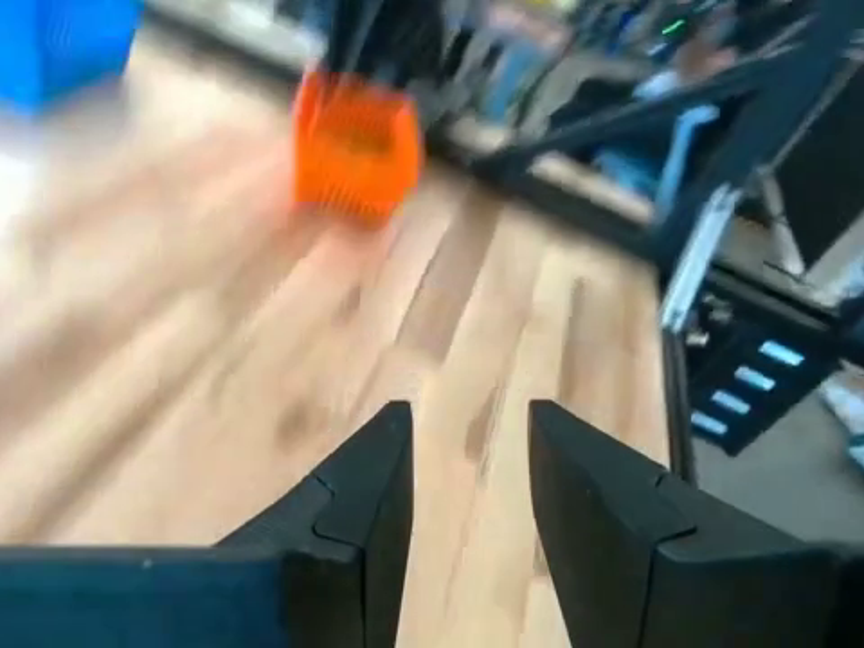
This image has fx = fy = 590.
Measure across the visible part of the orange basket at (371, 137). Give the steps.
True size ≈ 11.2 cm
Opposite edges: (294, 130), (419, 169)
Apparent size = √((419 - 294)² + (169 - 130)²) = 131 px
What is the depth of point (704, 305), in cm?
65.3
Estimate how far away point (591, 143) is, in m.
0.59
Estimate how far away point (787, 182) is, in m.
3.53
